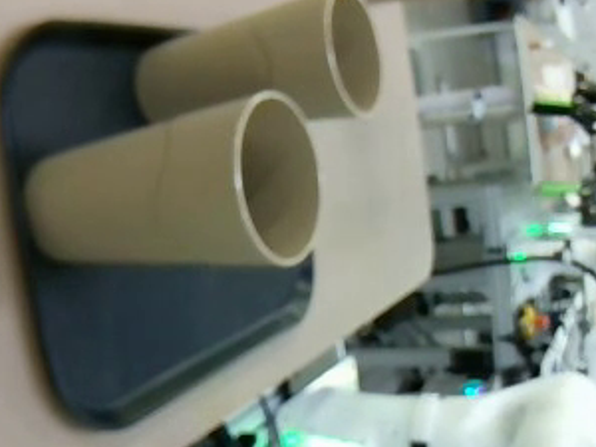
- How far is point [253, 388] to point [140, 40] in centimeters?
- ~30 centimetres
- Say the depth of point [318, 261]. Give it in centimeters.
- ~73 centimetres
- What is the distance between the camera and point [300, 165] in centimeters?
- ~39 centimetres
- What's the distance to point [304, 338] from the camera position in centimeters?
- ~70 centimetres
